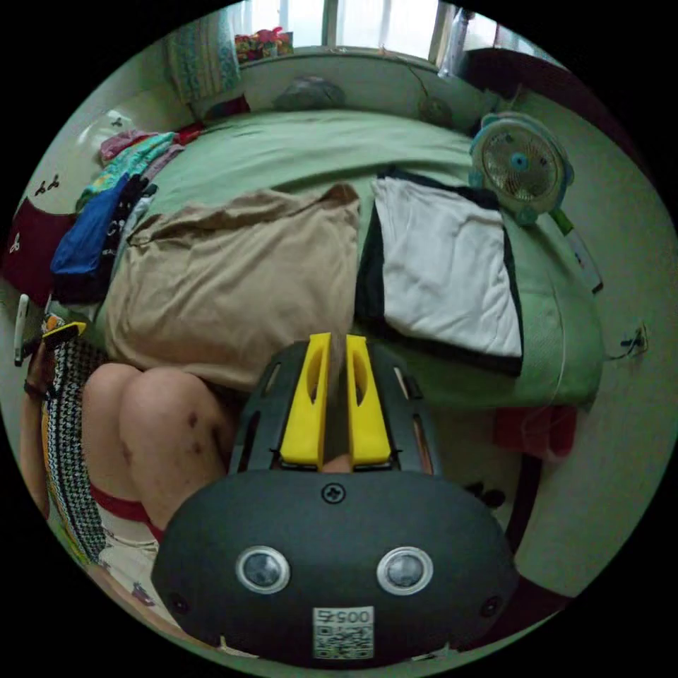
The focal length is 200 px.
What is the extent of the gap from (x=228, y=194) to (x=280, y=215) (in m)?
0.191

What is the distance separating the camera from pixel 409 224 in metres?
0.281

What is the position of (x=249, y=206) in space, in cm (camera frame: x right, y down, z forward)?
(-18.0, -27.7, 32.5)

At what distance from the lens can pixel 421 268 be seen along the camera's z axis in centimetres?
25.3

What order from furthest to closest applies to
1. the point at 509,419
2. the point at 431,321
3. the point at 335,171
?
1. the point at 509,419
2. the point at 335,171
3. the point at 431,321

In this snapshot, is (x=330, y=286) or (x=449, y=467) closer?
(x=330, y=286)

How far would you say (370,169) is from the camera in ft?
1.153

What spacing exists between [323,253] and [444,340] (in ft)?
0.704

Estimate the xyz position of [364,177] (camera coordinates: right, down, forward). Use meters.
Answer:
(0.058, -0.370, 0.353)

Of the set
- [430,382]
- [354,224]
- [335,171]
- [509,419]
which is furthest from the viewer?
[509,419]

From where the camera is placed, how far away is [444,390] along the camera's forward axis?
0.895 ft

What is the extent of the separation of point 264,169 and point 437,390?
63.3cm

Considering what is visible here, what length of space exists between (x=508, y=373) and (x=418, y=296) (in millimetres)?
205

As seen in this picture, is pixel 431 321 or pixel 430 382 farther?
pixel 430 382

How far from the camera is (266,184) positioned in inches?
14.05

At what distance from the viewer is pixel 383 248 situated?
0.275 metres

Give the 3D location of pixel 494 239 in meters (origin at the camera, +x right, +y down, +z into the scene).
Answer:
(0.309, -0.206, 0.288)

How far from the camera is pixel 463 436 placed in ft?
2.335

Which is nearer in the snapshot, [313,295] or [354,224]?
[313,295]

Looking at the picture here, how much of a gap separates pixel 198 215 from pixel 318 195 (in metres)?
0.266

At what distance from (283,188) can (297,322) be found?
31.1 centimetres

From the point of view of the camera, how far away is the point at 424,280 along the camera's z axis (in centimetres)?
24.9

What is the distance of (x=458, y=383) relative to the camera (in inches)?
10.58
